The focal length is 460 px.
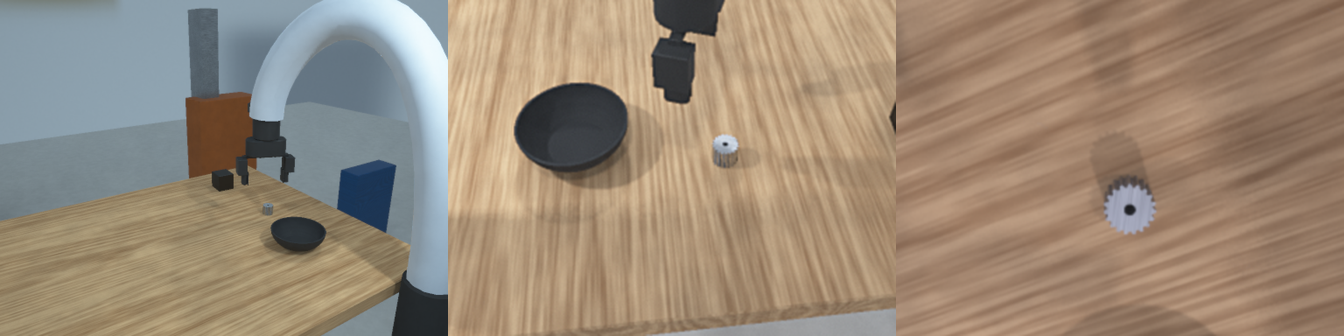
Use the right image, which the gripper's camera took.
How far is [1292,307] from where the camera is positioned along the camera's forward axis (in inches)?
10.55

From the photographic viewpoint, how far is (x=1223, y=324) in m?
0.269

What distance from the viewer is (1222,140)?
0.248m

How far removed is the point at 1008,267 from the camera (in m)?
0.260

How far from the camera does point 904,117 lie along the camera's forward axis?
0.794 feet

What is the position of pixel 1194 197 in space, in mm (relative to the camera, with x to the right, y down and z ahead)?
(41, 17, 254)

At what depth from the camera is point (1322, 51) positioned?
0.240 metres

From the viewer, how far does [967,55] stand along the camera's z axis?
23.7cm

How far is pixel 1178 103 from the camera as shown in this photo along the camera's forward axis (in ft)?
0.799

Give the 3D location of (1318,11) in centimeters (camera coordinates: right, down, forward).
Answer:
(9.6, -7.6, 23.6)

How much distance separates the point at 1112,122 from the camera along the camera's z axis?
0.245m

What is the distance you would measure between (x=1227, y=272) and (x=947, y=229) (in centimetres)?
16.3

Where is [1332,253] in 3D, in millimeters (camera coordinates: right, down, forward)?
(120, 49, 262)
